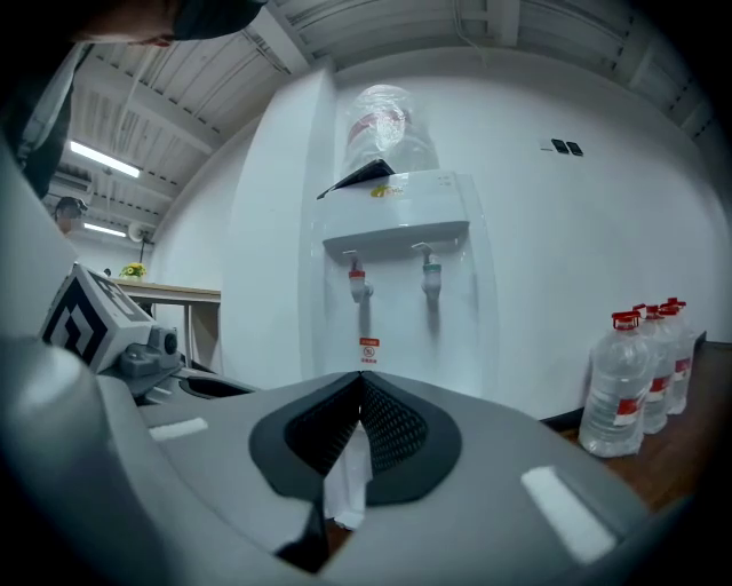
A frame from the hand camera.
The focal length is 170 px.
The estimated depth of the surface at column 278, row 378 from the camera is 516 mm.
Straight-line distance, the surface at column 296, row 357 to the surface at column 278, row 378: 122 mm.
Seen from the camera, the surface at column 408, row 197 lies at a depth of 250 mm.
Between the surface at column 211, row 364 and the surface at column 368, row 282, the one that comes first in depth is the surface at column 368, row 282.
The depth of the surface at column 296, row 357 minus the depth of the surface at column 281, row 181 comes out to -125 mm.
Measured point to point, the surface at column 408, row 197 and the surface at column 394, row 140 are 197 mm apart.
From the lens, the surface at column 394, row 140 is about 311 mm away.
